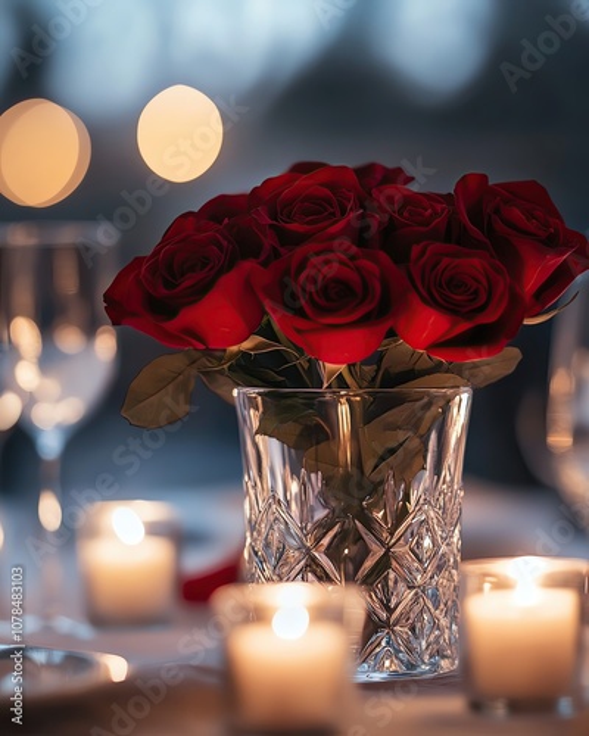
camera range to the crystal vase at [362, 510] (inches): 31.8
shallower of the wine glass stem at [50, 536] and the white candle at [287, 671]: white candle
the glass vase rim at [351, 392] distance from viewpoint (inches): 31.3
